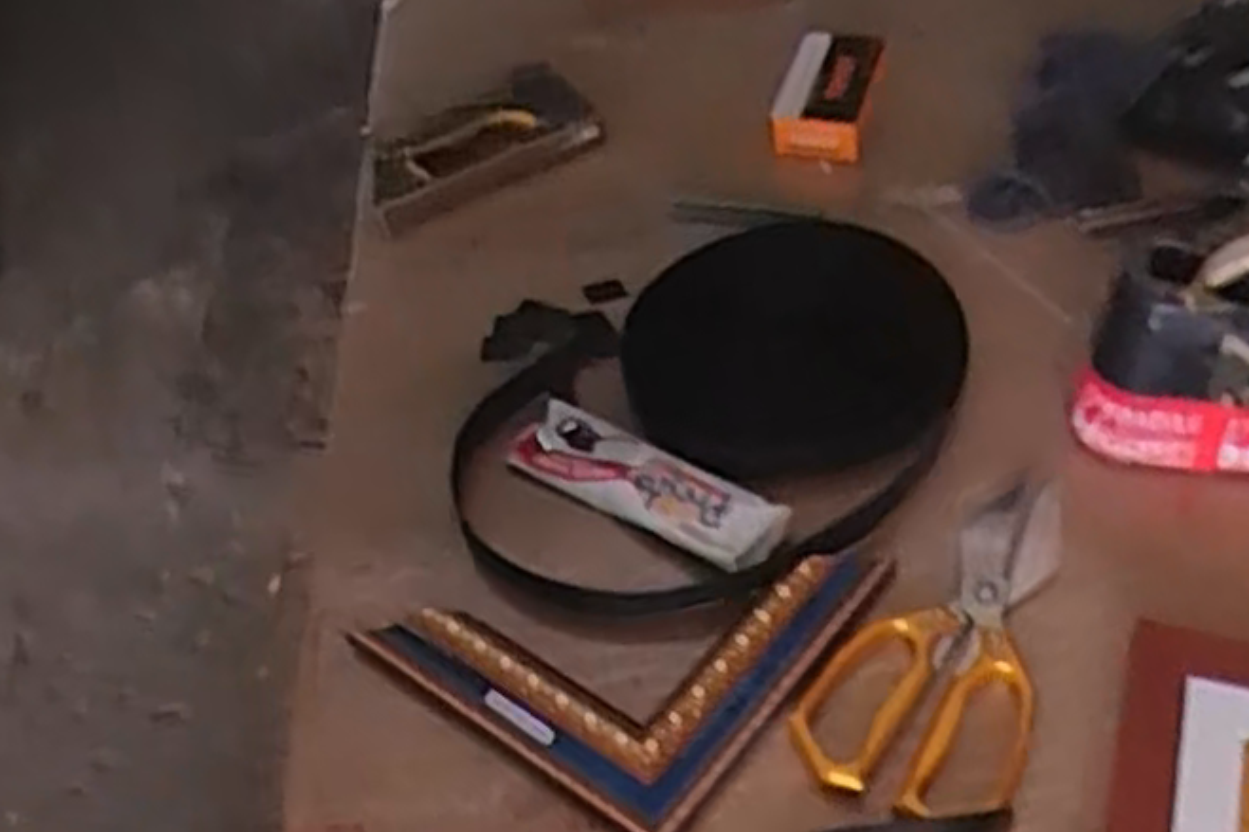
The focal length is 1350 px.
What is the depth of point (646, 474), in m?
0.732
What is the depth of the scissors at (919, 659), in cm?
69.8
